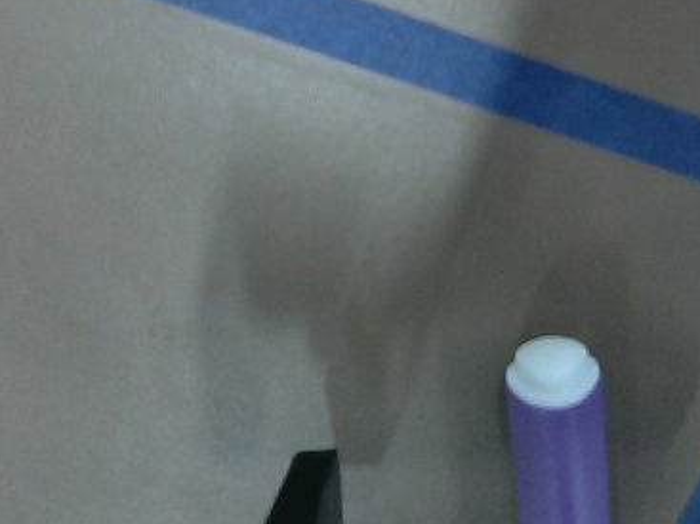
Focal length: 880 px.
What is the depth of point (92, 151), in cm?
13.8
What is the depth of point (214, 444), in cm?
15.7
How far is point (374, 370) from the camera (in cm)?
15.2
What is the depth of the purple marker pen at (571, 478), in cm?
14.8
